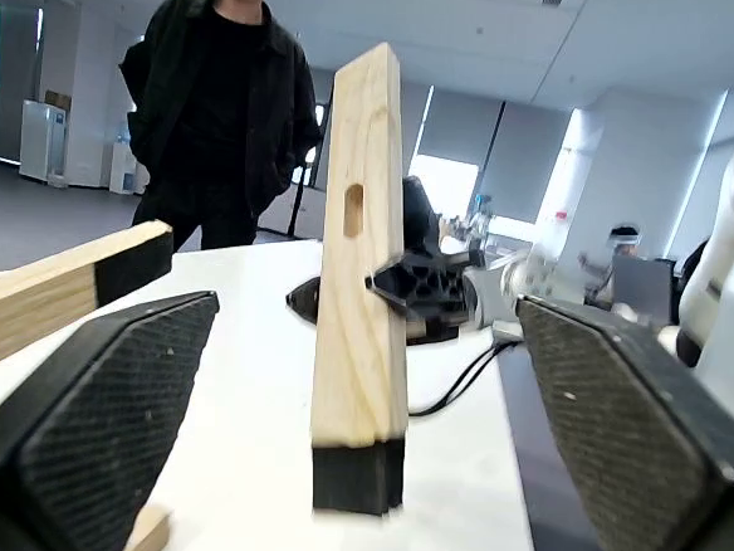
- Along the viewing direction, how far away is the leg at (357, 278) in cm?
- 18.6 centimetres
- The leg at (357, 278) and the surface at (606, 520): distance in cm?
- 13.8 centimetres
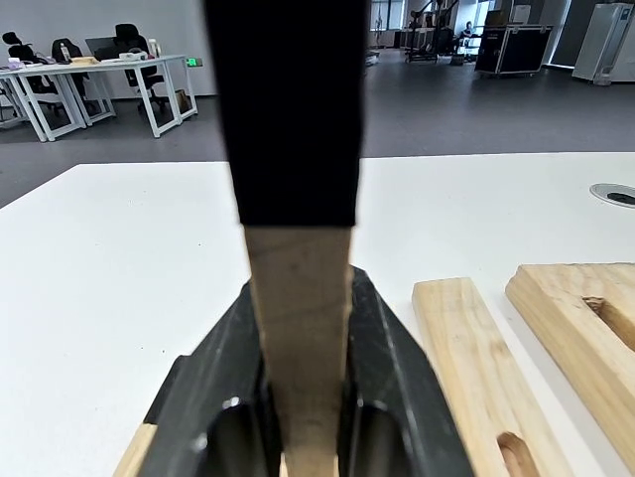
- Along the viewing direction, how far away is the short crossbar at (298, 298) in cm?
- 4.8 centimetres
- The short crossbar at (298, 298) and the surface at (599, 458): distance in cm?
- 16.5 centimetres
